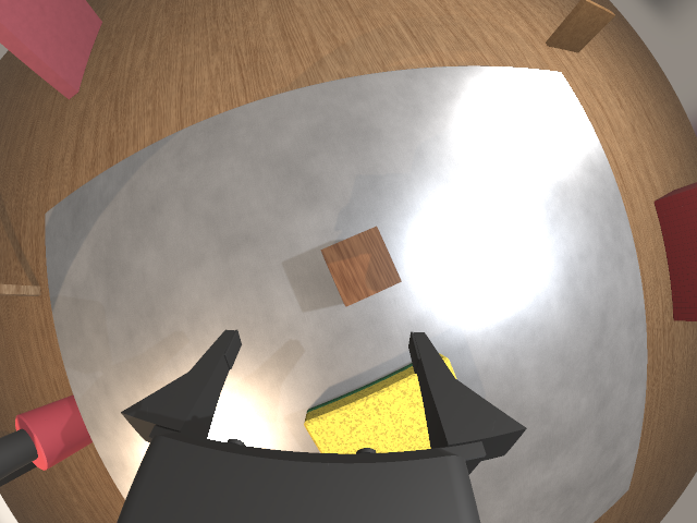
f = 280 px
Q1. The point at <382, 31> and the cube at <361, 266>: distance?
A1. 51.5 inches

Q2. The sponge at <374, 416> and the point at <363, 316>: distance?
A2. 3.0 inches

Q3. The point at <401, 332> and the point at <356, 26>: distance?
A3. 52.6 inches

